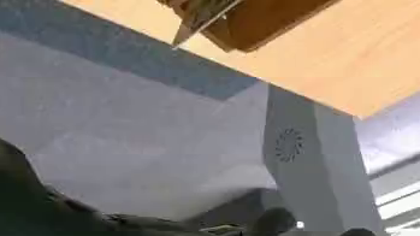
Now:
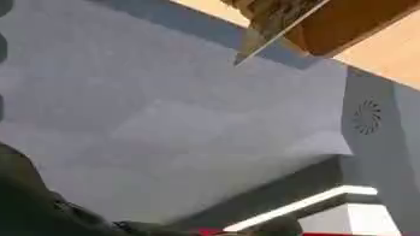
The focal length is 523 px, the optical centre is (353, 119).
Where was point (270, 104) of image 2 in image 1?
[189, 137]
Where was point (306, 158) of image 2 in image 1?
[227, 193]
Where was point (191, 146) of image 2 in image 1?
[104, 183]
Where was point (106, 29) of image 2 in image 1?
[12, 59]
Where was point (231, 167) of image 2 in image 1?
[147, 205]
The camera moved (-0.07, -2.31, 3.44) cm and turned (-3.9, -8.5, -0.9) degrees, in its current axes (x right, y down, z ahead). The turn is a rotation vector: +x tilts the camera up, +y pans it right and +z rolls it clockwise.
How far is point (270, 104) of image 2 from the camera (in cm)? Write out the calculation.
Match in image 1: (189, 137)
Lens distortion: small
Corrected for the turn = (189, 137) rotated by (3.9, 8.5, 0.9) degrees = (271, 99)
Disparity in y = 99 - 104 = -5 px, too small to triangulate
Depth by eye ≈ 245.3 cm
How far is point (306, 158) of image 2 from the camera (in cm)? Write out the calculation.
Match in image 1: (227, 193)
Lens distortion: small
Corrected for the turn = (227, 193) rotated by (3.9, 8.5, 0.9) degrees = (307, 154)
Disparity in y = 154 - 158 = -4 px, too small to triangulate
Depth by eye ≈ 329.6 cm
